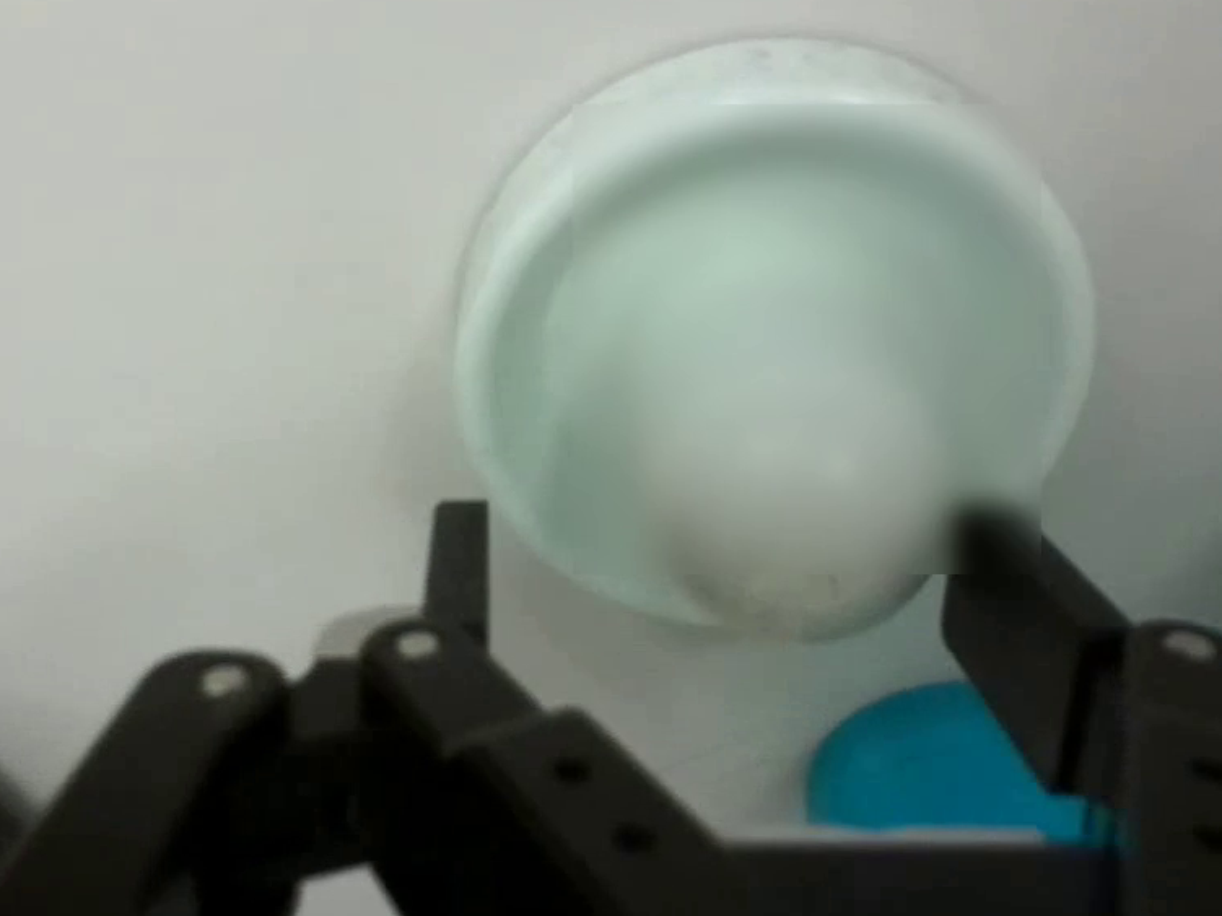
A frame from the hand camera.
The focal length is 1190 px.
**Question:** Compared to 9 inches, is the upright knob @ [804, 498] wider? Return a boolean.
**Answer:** false

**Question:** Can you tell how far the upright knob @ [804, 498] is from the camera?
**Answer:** roughly 15.9 centimetres

